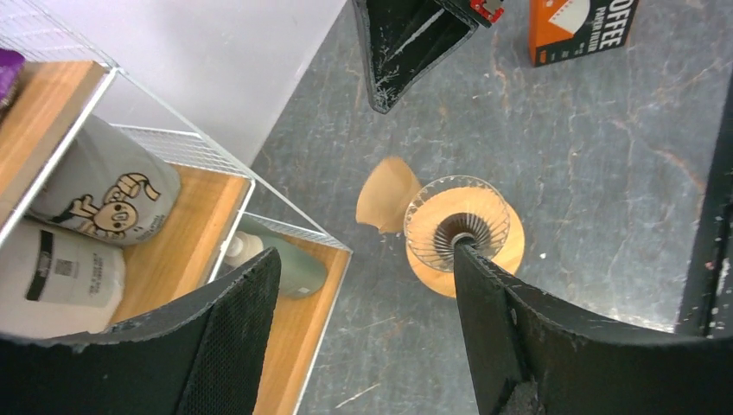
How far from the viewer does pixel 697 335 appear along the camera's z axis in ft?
1.323

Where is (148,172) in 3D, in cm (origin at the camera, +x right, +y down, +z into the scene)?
(-22.3, -3.6, 36.9)

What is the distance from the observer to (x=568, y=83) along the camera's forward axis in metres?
0.575

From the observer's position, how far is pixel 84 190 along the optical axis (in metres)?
0.314

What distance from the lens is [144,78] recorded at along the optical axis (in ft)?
1.794

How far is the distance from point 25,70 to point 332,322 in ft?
1.432

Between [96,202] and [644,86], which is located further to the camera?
[644,86]

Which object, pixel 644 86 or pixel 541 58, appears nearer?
pixel 644 86

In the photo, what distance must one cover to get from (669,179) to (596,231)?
0.369 ft

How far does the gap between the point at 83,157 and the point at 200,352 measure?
318 millimetres

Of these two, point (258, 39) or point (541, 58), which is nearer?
point (541, 58)

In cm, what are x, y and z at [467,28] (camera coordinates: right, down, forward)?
(5.1, -9.8, 20.1)

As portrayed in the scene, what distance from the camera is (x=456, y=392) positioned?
1.512ft

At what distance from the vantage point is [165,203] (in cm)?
38.7

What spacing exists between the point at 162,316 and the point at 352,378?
0.479 m

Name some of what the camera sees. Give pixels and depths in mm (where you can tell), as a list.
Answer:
- orange-and-black packet (576, 24): 533 mm
- wire rack (194, 229)

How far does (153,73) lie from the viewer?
1.824 feet

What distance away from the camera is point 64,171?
295 millimetres
